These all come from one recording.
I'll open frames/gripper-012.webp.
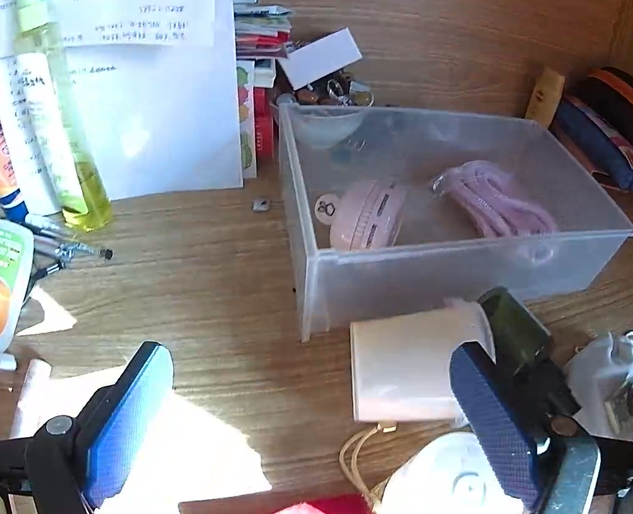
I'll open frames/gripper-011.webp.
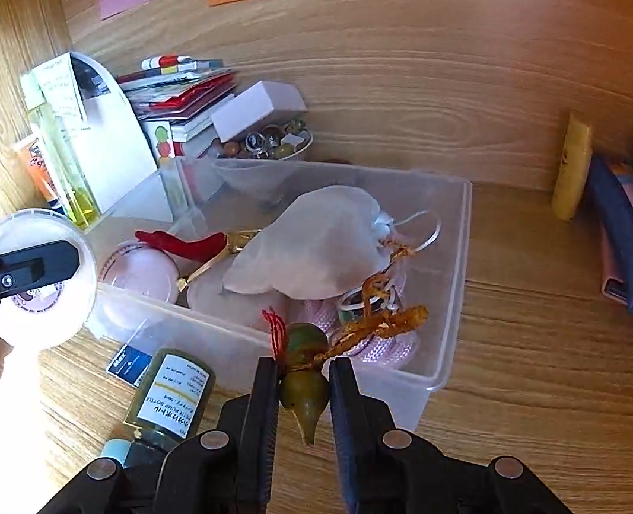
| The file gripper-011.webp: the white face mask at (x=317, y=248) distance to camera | 186 mm |
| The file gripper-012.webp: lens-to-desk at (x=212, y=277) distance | 259 mm |
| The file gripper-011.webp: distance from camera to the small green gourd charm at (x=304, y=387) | 105 mm |
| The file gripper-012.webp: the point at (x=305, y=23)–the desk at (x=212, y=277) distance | 278 mm |
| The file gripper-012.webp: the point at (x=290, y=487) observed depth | 170 mm |
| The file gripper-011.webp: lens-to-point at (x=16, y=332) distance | 128 mm |
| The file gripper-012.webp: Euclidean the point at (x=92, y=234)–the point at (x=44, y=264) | 50 mm |
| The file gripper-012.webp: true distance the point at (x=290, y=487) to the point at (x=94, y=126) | 289 mm |
